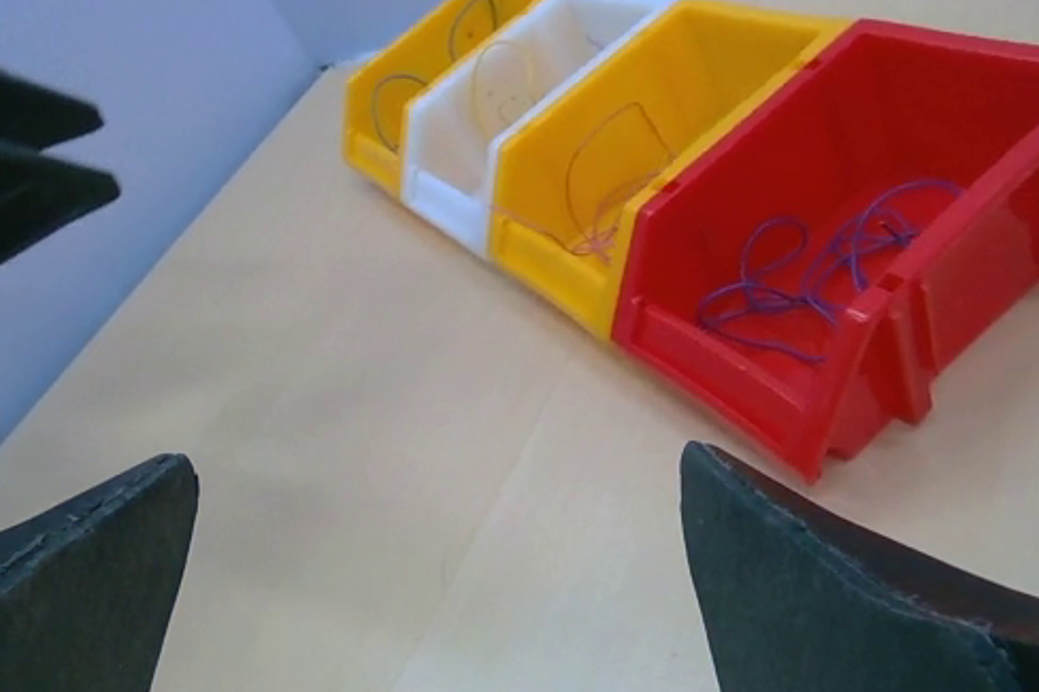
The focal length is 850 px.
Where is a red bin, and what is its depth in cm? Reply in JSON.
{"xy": [897, 105], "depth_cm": 37.3}
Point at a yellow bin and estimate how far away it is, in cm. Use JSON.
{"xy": [575, 175], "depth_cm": 50.1}
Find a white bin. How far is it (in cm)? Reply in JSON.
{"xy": [548, 47], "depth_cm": 58.5}
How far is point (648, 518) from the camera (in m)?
0.357
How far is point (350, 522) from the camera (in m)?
0.441
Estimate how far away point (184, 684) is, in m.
0.420
